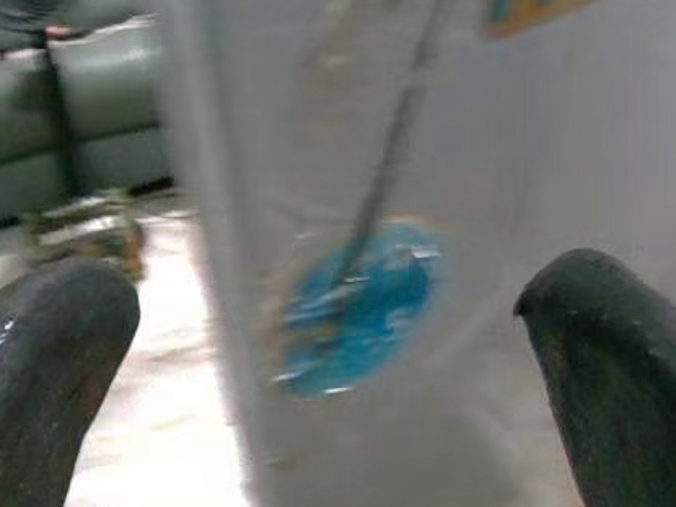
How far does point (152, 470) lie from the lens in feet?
3.12

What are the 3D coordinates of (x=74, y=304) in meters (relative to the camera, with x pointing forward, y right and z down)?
(0.081, -0.034, 0.006)

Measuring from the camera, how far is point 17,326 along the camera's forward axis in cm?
7.1

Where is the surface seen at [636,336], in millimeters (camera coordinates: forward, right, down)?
(78, 34, 9)

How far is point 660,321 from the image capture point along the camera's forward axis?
7.9 centimetres

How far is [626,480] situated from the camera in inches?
3.16

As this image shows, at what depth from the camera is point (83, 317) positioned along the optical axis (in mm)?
82

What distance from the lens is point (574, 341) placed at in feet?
0.29

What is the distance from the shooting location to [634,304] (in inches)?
3.28

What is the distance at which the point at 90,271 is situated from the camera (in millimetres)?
90

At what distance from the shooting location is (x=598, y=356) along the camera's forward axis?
84mm
